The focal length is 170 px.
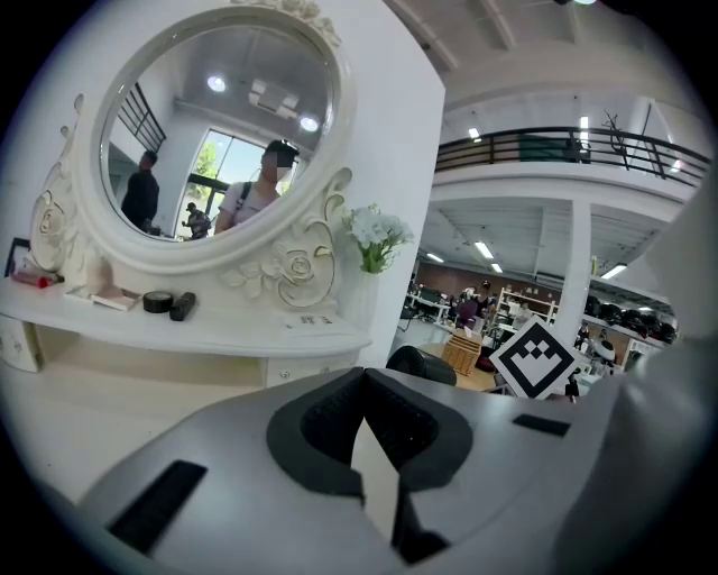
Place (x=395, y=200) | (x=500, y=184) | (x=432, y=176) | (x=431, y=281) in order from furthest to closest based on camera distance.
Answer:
(x=431, y=281) → (x=500, y=184) → (x=432, y=176) → (x=395, y=200)

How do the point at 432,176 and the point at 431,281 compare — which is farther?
the point at 431,281

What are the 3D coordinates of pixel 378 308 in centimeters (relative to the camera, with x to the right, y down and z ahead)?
(5.4, 7.1, 52.7)

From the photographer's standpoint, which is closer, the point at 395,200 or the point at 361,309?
the point at 361,309

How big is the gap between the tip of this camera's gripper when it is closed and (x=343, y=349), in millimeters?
162

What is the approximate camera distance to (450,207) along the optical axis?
2813 mm

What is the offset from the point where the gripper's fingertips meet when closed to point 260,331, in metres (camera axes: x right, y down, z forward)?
(-0.157, 0.015, 0.115)

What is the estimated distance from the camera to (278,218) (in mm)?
261

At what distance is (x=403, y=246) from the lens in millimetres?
546

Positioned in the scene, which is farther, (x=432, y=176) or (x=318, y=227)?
(x=432, y=176)

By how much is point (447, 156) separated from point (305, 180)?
3.671 m

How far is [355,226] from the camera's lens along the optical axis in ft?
0.999

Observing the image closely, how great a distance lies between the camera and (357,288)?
0.386 meters

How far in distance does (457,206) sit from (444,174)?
1.971 feet

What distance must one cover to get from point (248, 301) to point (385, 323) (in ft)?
1.400

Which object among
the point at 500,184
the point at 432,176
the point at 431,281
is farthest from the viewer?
the point at 431,281

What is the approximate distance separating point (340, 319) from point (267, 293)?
160mm

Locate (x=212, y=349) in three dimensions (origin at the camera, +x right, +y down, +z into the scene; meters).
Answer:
(-0.175, 0.075, 0.155)

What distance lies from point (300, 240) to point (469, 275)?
4.978 metres

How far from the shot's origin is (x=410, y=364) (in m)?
0.224

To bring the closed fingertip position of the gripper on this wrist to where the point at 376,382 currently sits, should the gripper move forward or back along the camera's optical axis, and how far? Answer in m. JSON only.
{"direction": "back", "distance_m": 0.019}

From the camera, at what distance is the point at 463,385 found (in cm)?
43.9

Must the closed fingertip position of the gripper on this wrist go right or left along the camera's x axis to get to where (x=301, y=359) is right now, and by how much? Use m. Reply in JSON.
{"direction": "left", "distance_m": 0.095}

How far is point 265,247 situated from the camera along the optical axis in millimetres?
270

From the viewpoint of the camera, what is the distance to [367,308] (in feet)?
1.298

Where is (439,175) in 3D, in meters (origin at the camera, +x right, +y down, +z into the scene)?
(1.354, -1.924, 2.507)

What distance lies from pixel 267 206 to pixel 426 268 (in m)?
5.152
